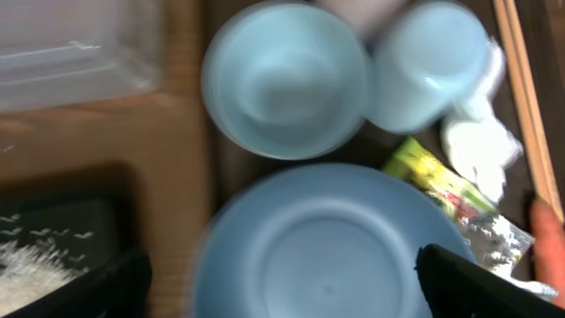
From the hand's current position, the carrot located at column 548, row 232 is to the right.
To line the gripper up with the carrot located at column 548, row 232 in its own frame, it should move 20cm right and 7cm down.
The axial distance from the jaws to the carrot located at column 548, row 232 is 10cm.
